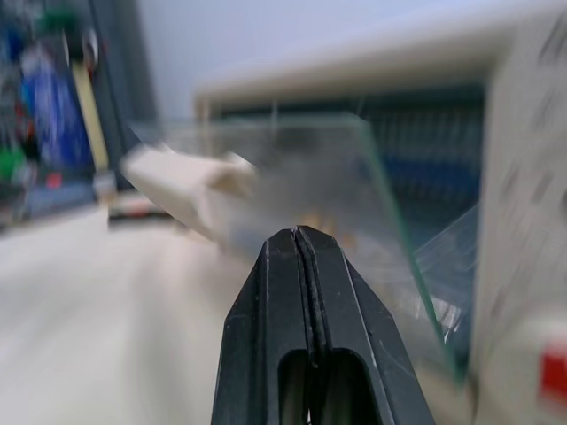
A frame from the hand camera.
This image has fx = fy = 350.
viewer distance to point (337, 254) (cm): 7.6
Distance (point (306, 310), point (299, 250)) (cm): 1.7
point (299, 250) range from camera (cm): 7.9
